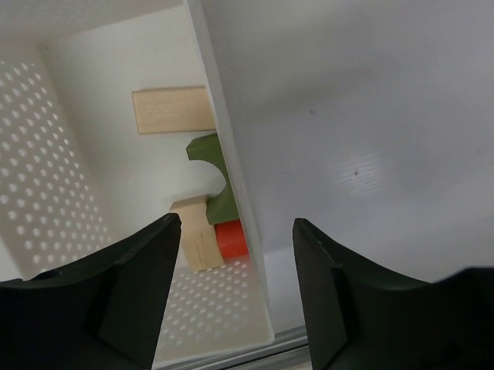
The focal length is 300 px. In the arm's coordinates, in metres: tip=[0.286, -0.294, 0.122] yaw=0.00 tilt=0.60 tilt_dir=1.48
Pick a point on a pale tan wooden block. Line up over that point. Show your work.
Pale tan wooden block: pixel (174, 109)
Where the gripper would land: (232, 178)
Gap right in the image ≈ -0.041 m
Gap up in the image ≈ 0.051 m
Image right, in the arm's axes = (cos(yaw), sin(yaw)) = (cos(0.00), sin(0.00)) = (1.000, 0.000)
Image up, in the arm's axes = (-sin(yaw), cos(yaw)) = (0.000, 1.000)
Move = gap right * image right + gap up * image up = -0.041 * (1.000, 0.000) + 0.051 * (0.000, 1.000) = (-0.041, 0.051) m
New position = tip + move = (0.286, -0.294) + (-0.041, 0.051) = (0.245, -0.243) m
Distance to move = sqrt((-0.041)^2 + 0.051^2) = 0.065 m
Lined up before the move (within 0.02 m)? 0.065 >= 0.02, so no
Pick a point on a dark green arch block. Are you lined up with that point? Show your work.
Dark green arch block: pixel (204, 148)
Where the gripper would land: (232, 178)
Gap right in the image ≈ -0.019 m
Gap up in the image ≈ 0.025 m
Image right, in the arm's axes = (cos(yaw), sin(yaw)) = (cos(0.00), sin(0.00)) = (1.000, 0.000)
Image up, in the arm's axes = (-sin(yaw), cos(yaw)) = (0.000, 1.000)
Move = gap right * image right + gap up * image up = -0.019 * (1.000, 0.000) + 0.025 * (0.000, 1.000) = (-0.019, 0.025) m
New position = tip + move = (0.286, -0.294) + (-0.019, 0.025) = (0.267, -0.269) m
Distance to move = sqrt((-0.019)^2 + 0.025^2) = 0.031 m
Lined up (within 0.02 m)? 0.031 >= 0.02, so no
